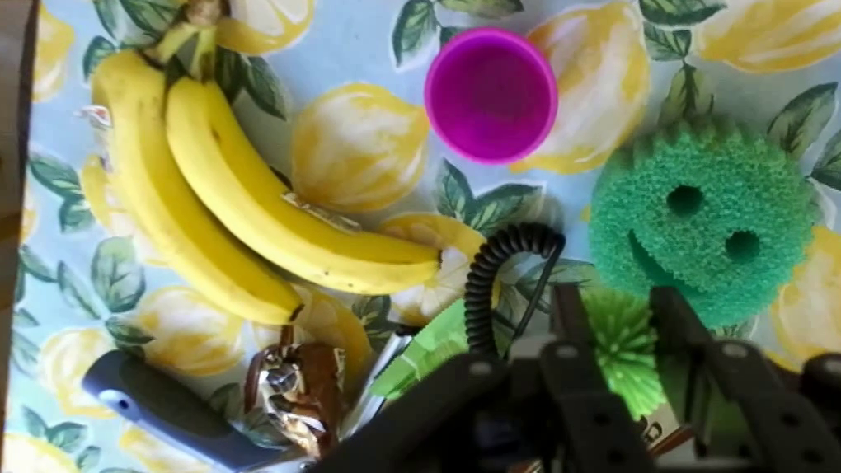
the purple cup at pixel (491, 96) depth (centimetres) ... 29
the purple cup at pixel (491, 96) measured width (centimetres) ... 6
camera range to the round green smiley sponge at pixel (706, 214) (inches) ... 10
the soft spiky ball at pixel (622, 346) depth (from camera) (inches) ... 6
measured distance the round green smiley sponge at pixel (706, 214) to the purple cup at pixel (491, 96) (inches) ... 4
